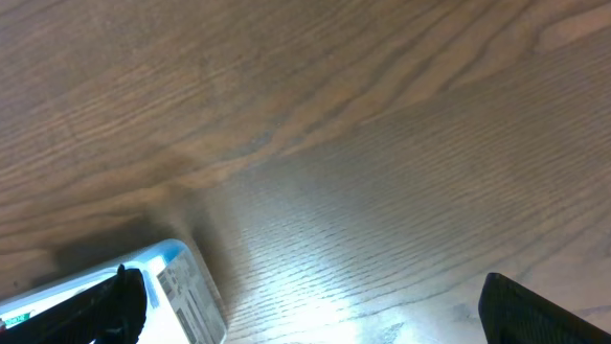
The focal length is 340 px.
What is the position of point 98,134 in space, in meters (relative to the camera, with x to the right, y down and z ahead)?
(-0.189, -0.034, 0.312)

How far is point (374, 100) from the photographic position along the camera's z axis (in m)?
0.280

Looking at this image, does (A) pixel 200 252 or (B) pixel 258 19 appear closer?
(B) pixel 258 19

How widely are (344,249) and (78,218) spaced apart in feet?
0.839

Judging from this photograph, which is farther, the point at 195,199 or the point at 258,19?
the point at 195,199

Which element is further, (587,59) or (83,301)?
(587,59)

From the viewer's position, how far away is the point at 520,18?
258mm

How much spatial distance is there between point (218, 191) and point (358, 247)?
0.444 feet

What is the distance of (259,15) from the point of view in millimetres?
280

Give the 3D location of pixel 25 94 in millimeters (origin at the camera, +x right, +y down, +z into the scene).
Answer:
(-257, -71, 314)

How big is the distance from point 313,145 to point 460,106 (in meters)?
0.125

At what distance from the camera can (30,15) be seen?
30.1 cm

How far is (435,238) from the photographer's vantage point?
0.959 feet

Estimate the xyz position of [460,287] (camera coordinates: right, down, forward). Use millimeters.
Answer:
(138, 102, 296)

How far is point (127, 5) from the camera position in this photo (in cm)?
29.1

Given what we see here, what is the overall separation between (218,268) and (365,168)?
166mm

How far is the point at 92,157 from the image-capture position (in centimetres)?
31.7

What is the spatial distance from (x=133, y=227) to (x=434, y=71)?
303 millimetres

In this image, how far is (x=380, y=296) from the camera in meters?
0.306

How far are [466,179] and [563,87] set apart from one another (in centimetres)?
10.2

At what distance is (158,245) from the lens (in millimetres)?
306
